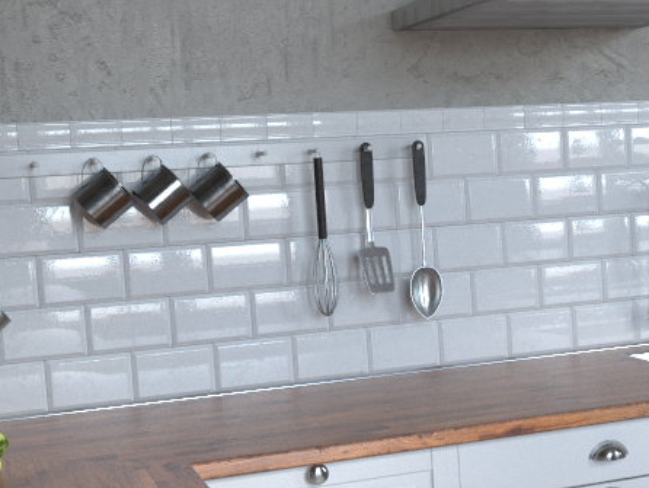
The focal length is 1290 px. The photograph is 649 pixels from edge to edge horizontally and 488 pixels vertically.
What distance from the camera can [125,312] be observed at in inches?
122

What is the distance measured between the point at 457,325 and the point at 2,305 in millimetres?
1098

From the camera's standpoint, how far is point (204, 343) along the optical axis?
3152 millimetres

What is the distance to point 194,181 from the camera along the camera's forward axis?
312cm

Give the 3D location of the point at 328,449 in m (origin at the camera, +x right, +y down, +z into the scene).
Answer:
(0.01, 0.39, 2.47)

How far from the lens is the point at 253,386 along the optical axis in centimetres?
319

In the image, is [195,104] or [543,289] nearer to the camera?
[195,104]

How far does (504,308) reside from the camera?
3342mm

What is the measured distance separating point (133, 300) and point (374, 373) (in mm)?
620

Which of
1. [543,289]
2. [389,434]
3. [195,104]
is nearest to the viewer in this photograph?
[389,434]

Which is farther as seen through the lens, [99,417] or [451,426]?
[99,417]

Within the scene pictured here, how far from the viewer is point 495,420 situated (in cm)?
257

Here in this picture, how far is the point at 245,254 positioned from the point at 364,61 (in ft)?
1.87

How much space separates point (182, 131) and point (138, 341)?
50cm

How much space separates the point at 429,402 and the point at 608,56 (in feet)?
3.89

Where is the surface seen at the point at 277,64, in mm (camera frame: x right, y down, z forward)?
(-112, -437, 3206)

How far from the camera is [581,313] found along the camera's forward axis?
340 cm

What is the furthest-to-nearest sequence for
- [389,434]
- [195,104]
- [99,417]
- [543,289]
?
1. [543,289]
2. [195,104]
3. [99,417]
4. [389,434]

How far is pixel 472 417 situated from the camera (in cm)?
262

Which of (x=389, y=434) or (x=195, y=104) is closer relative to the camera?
(x=389, y=434)

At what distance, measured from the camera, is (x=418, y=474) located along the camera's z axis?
256 cm

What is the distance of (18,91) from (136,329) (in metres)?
0.60

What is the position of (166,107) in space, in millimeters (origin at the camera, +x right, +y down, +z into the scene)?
(-368, -323, 3144)
